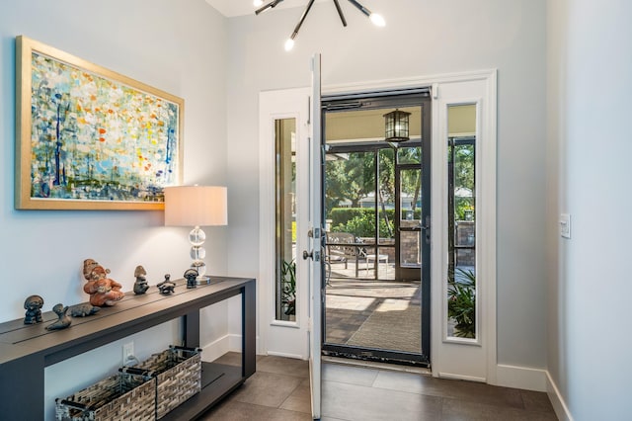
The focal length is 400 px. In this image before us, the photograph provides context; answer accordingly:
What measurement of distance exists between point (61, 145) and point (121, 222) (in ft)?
1.82

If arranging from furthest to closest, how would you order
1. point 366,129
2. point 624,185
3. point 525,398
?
1. point 366,129
2. point 525,398
3. point 624,185

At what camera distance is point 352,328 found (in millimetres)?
3918

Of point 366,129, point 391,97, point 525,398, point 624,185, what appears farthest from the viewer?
point 366,129

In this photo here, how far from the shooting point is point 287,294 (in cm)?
340

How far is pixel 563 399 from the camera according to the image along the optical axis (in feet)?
7.41

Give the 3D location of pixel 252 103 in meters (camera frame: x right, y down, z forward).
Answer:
(-0.54, -0.91, 3.42)

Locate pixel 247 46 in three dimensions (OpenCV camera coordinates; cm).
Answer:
(-58, -139, 343)

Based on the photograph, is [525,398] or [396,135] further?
[396,135]

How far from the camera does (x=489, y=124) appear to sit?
2795mm

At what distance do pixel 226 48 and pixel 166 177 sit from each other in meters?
1.40

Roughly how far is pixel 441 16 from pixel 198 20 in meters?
1.82

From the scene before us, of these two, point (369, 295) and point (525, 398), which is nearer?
point (525, 398)

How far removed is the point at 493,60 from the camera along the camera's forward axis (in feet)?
9.15

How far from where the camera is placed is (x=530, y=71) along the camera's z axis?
2713mm

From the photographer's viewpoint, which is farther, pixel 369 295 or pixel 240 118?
pixel 369 295

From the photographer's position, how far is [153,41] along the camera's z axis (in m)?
2.63

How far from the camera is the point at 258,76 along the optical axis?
340 centimetres

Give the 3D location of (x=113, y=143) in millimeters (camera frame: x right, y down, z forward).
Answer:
(-1148, -377, 2275)

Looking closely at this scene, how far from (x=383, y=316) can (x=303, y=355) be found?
1228 millimetres

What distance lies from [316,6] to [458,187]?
5.92 feet

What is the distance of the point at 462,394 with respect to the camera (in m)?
2.63

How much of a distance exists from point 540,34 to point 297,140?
1875mm
